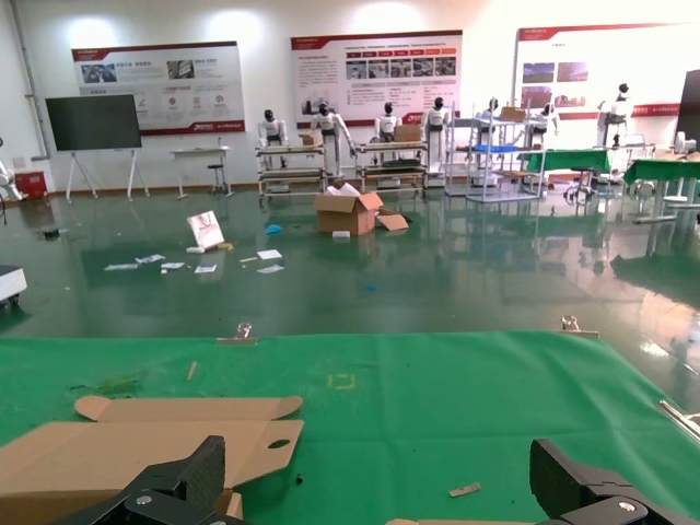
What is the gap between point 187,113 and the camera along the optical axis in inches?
261.58

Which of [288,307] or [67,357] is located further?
[288,307]

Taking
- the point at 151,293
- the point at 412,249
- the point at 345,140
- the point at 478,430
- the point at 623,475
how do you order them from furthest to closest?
the point at 345,140, the point at 412,249, the point at 151,293, the point at 478,430, the point at 623,475

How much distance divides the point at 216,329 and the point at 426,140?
207.41 inches

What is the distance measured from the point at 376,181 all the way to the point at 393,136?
79.1cm

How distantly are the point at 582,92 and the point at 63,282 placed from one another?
7.15 meters

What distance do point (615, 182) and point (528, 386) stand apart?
719.0 centimetres

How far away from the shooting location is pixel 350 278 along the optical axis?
3.56 meters

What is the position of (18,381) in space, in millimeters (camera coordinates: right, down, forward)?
(-522, 181, 661)

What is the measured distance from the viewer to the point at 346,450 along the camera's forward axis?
1.629ft

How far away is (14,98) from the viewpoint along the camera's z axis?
611.5cm

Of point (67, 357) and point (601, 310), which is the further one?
point (601, 310)

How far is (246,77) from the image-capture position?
6606mm

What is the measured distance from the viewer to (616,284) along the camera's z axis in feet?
11.24

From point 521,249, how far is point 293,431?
4256mm

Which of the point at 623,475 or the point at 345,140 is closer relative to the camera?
the point at 623,475

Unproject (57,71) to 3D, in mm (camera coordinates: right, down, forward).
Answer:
(-4418, -2900, 6343)

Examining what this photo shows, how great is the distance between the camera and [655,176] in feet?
12.05

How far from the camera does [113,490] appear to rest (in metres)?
0.39

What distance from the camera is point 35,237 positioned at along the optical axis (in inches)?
188.90

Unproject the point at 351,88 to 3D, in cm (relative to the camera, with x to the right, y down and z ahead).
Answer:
(-1.2, -279.9, 675.2)

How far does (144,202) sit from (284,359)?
21.858ft

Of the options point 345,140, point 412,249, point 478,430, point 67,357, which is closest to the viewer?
point 478,430
